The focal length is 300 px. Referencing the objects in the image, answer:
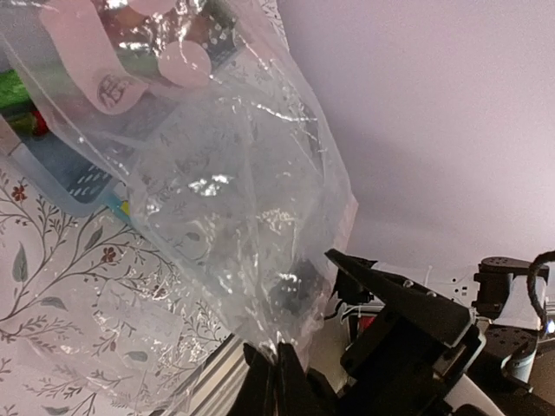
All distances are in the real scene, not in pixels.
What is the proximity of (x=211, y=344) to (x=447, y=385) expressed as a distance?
1.019ft

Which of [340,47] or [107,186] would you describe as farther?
[340,47]

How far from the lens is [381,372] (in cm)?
13.5

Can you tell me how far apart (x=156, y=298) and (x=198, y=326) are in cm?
7.7

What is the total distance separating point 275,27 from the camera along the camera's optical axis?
56.4cm

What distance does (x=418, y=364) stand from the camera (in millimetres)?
125

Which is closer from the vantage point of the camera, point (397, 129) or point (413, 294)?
point (413, 294)

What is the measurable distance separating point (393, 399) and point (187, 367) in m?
0.277

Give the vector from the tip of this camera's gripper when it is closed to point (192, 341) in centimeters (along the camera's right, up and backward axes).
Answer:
(-10.1, -11.7, -23.6)

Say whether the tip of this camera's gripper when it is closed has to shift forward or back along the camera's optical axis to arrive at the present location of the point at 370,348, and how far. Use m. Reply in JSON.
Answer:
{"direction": "forward", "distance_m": 0.056}

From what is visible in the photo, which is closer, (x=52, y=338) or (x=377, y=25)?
(x=52, y=338)

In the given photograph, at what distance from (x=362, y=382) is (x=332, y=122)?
2.073 ft

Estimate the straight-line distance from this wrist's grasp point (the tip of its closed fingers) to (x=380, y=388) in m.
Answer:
0.079

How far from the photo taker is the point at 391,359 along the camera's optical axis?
137 mm

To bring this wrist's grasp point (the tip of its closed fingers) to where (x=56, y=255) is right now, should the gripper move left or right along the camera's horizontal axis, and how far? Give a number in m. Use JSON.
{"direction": "left", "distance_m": 0.186}

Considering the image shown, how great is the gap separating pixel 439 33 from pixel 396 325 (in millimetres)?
628

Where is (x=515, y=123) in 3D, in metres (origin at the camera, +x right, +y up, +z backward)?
(0.526, 0.176, -0.482)

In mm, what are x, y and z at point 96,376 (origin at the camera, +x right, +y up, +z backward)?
(-170, -165, -214)

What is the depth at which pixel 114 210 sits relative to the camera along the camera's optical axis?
0.258 meters

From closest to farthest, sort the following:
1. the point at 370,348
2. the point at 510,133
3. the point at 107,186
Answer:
1. the point at 370,348
2. the point at 107,186
3. the point at 510,133

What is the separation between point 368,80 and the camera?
0.613 m

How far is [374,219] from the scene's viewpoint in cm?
72.4

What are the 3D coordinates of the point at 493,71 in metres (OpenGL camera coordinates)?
(0.468, 0.284, -0.468)

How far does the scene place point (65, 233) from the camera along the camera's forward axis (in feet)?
0.696

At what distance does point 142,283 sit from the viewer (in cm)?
27.9

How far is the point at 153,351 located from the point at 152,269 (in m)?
0.092

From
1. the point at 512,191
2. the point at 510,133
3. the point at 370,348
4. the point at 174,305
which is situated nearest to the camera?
the point at 370,348
